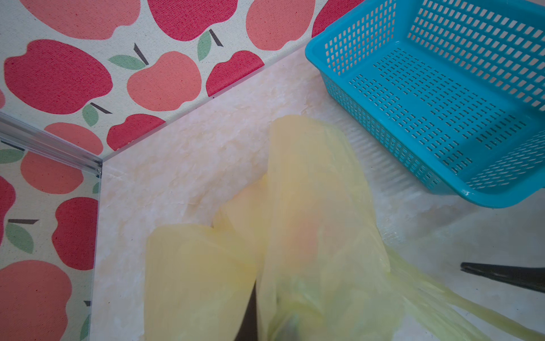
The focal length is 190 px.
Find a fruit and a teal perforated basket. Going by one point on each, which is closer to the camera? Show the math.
Fruit: pixel (230, 71), depth ~ 53.9 cm
Teal perforated basket: pixel (432, 70), depth ~ 37.7 cm
Compare the depths: 37.7 < 53.9
Closer to the camera: teal perforated basket
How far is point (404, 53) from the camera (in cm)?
40.9
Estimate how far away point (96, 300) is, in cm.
39.5
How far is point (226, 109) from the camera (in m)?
0.504
